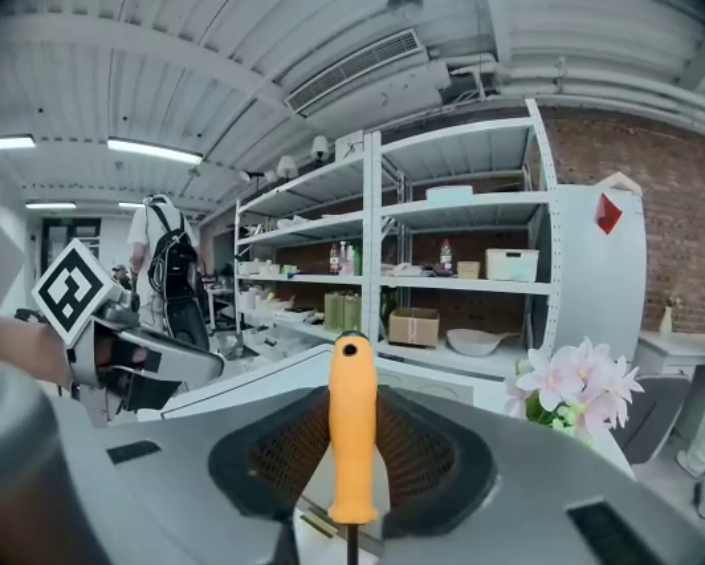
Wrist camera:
What distance separates the handle located at [353, 430] from the point at [463, 161]?
A: 110 centimeters
B: 166 centimeters
B

i need the depth for the point at [215, 207]
A: 218 centimeters
B: 843 centimeters
C: 428 centimeters
D: 1660 centimeters
C

What's the depth of the point at [463, 161] in this frame?
A: 120 centimeters
B: 246 centimeters
C: 84 centimeters
D: 172 centimeters
A

The point at [447, 305] is how far from the point at [346, 312]?
A: 172 centimeters
B: 83 centimeters
C: 120 centimeters
B

